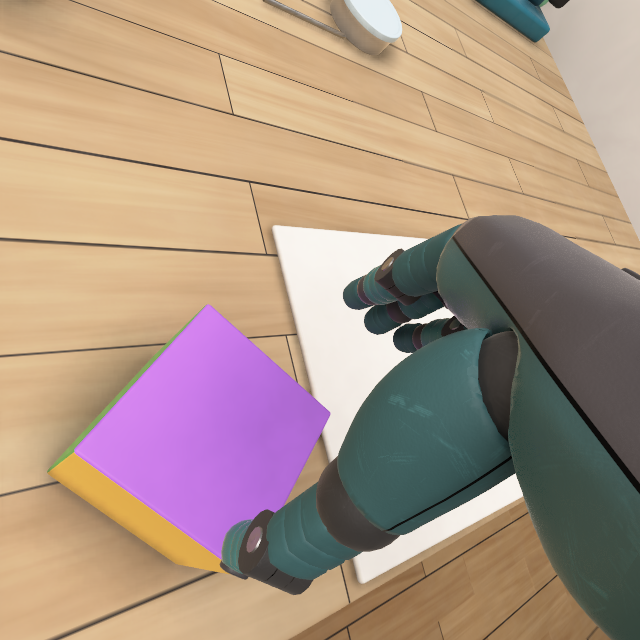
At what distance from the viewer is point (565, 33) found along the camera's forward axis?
168.8 cm

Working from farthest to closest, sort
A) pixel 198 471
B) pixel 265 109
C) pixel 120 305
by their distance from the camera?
pixel 265 109 → pixel 120 305 → pixel 198 471

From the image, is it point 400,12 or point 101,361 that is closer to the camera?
point 101,361

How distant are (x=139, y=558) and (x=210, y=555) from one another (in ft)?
0.309

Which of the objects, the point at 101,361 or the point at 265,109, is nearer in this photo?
the point at 101,361

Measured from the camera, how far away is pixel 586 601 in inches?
2.27

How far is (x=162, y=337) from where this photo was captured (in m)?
0.331

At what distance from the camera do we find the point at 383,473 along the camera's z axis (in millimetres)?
88

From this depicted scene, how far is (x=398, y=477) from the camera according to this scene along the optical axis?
0.283ft

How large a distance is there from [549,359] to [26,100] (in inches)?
16.04

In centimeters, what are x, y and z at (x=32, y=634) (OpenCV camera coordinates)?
(-15.1, 16.6, 23.4)

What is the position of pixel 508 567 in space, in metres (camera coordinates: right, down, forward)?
(0.654, 0.858, 1.539)

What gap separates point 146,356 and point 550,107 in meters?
1.219

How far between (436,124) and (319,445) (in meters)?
0.577

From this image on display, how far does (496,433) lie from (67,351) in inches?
11.41

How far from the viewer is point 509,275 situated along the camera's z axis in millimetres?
90

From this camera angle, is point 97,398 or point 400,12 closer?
point 97,398

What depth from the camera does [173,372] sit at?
0.734 feet

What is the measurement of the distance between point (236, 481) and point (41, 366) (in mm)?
154

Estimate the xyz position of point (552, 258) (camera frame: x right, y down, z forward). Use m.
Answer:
(0.046, -0.012, 0.087)

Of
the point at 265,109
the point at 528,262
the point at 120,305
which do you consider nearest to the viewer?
the point at 528,262

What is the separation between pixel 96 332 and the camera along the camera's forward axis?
30.5cm

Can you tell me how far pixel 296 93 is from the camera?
1.745 feet
